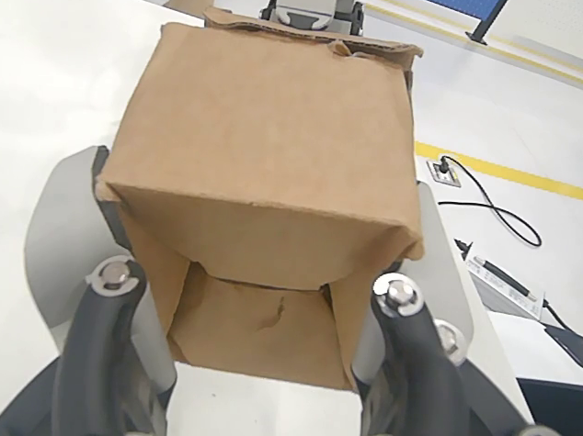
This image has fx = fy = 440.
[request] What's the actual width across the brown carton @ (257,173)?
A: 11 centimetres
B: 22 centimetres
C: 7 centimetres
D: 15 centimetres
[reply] C: 7 centimetres
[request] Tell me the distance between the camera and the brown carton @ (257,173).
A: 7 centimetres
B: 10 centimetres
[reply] B: 10 centimetres
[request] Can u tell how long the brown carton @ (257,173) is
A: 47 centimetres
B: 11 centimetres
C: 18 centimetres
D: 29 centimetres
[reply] B: 11 centimetres
